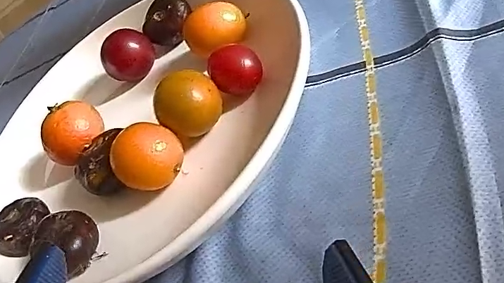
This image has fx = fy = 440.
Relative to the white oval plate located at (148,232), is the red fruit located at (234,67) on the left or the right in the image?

right

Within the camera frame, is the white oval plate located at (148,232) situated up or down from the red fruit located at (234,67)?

down

